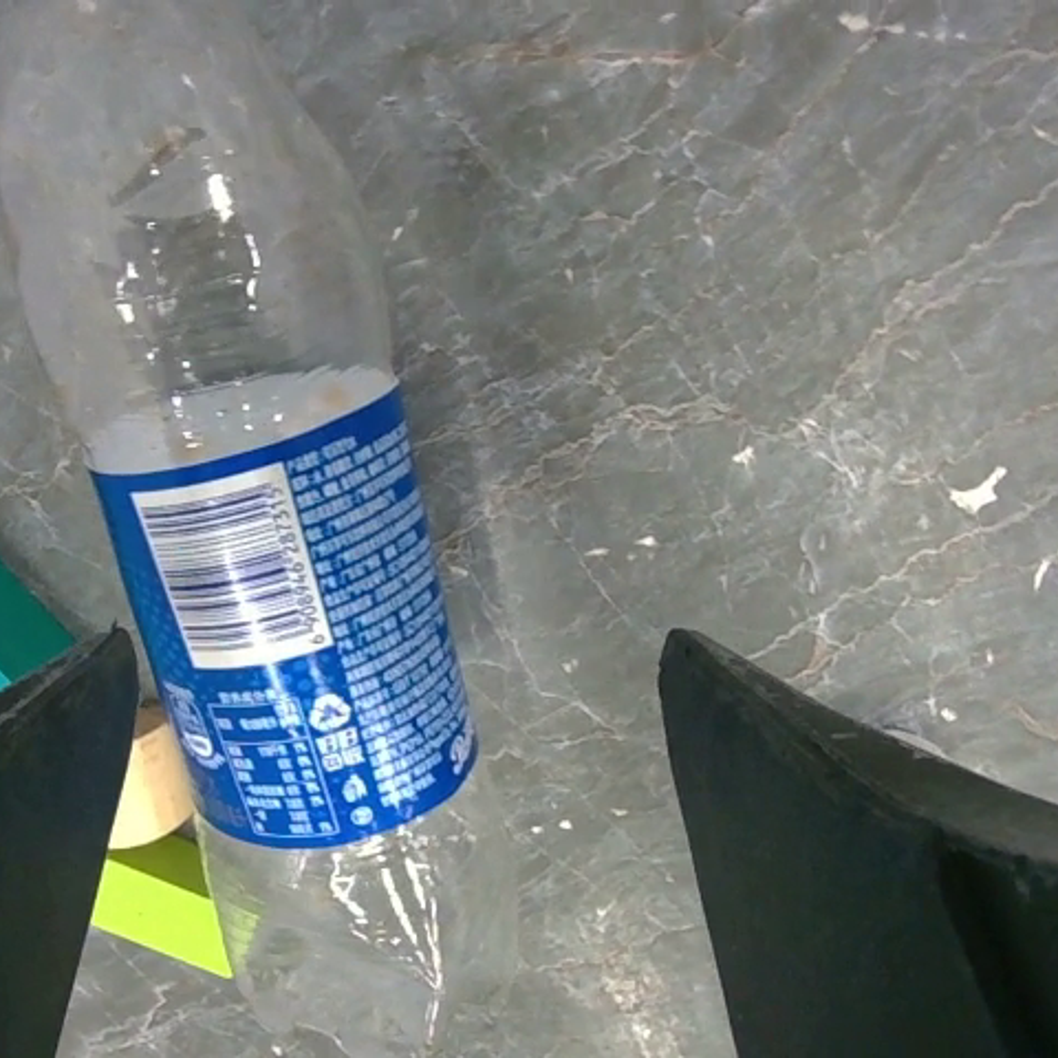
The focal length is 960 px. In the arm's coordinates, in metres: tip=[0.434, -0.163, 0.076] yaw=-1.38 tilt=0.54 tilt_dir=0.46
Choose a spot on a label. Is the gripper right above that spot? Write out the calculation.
Label: at (274, 549)
Going straight down, the gripper lands at: (414, 603)
Offset right in the image ~ -0.021 m
Offset up in the image ~ 0.014 m
Image right, in the arm's axes = (cos(yaw), sin(yaw)) = (cos(-1.38), sin(-1.38)) = (0.190, -0.982)
Image up, in the arm's axes = (-sin(yaw), cos(yaw)) = (0.982, 0.190)
Move = offset right * image right + offset up * image up = -0.021 * (0.190, -0.982) + 0.014 * (0.982, 0.190) = (0.010, 0.023) m
Goal = tip + move = (0.434, -0.163) + (0.010, 0.023) = (0.444, -0.140) m
Distance to move = sqrt(0.010**2 + 0.023**2) = 0.025 m
Lined up (within 0.02 m)? 0.025 >= 0.02, so no
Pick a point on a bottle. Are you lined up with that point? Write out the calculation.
Bottle: at (184, 210)
Going straight down, the gripper lands at: (414, 603)
Offset right in the image ~ -0.033 m
Offset up in the image ~ 0.065 m
Image right, in the arm's axes = (cos(yaw), sin(yaw)) = (cos(-1.38), sin(-1.38)) = (0.190, -0.982)
Image up, in the arm's axes = (-sin(yaw), cos(yaw)) = (0.982, 0.190)
Move = offset right * image right + offset up * image up = -0.033 * (0.190, -0.982) + 0.065 * (0.982, 0.190) = (0.058, 0.045) m
Goal = tip + move = (0.434, -0.163) + (0.058, 0.045) = (0.492, -0.118) m
Distance to move = sqrt(0.058**2 + 0.045**2) = 0.073 m
Lined up (within 0.02 m)? 0.073 >= 0.02, so no
